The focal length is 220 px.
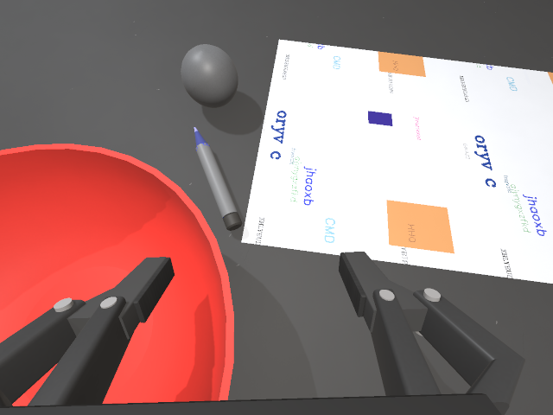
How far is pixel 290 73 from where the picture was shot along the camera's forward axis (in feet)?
0.686

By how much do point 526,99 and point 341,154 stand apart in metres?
0.192

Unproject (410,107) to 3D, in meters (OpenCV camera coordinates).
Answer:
(0.120, -0.089, 0.199)

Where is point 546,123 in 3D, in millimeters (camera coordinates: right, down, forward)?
(241, -75, 198)

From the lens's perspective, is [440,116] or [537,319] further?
[440,116]

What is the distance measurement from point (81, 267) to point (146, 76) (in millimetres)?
169

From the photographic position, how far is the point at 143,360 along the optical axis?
12.1 cm

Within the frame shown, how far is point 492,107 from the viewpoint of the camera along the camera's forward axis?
20.2cm

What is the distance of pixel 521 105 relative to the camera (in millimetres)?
205

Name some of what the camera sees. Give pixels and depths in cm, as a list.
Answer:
- marker [217,183]: 15.3 cm
- ball [209,76]: 15.6 cm
- bowl [94,243]: 14.1 cm

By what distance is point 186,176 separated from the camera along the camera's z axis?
0.547 feet

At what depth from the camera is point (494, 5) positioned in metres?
0.261

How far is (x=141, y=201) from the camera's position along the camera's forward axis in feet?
0.424

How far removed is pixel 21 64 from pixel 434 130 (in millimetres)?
373

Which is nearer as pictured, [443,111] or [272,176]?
[272,176]

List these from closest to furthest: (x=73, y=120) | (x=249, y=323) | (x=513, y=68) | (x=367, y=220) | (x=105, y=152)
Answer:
(x=105, y=152), (x=249, y=323), (x=367, y=220), (x=73, y=120), (x=513, y=68)

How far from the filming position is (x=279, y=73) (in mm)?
208

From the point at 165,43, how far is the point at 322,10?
172mm
